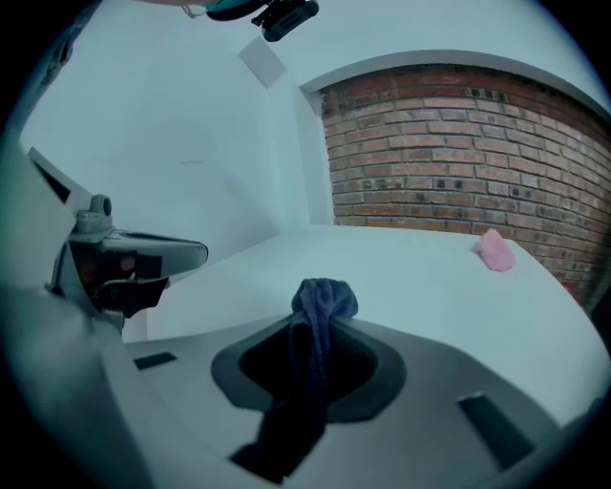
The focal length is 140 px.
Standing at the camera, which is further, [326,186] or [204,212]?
[326,186]

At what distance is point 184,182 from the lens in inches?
12.95

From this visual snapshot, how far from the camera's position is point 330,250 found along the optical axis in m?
0.36

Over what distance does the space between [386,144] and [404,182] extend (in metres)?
0.19

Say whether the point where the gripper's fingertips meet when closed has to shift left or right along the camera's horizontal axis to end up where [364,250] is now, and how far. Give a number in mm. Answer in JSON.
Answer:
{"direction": "right", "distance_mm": 133}

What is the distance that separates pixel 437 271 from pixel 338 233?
12.25 inches

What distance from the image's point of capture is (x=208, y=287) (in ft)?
0.86

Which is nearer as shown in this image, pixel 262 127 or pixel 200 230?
pixel 200 230

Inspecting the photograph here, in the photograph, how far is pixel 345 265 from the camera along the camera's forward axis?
282 mm

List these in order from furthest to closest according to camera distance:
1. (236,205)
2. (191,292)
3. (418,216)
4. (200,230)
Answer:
(418,216), (236,205), (200,230), (191,292)

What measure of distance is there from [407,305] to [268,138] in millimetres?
759

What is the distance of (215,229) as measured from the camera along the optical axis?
1.404 feet

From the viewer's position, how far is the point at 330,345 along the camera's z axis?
0.08 metres

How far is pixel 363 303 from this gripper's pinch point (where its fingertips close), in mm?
111

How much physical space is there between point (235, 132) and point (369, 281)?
2.148 feet

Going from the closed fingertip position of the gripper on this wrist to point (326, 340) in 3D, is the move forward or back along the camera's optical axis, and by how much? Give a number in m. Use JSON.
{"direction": "back", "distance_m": 0.024}

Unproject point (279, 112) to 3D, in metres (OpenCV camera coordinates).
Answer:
(-0.143, -0.587, 0.499)

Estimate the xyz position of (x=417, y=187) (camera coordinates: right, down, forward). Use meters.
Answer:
(0.456, -0.243, 0.513)

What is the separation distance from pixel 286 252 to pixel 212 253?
267 millimetres

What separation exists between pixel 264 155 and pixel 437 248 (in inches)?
27.68

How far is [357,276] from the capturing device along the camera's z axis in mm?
240

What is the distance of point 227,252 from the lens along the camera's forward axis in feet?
1.55

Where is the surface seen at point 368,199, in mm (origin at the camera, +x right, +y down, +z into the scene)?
(273, -218, 651)

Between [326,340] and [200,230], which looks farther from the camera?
[200,230]

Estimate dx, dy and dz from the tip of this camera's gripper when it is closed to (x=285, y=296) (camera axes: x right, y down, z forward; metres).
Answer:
(-0.033, 0.029, 0.109)

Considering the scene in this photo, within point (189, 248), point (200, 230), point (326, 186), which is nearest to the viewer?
point (189, 248)

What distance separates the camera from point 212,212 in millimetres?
415
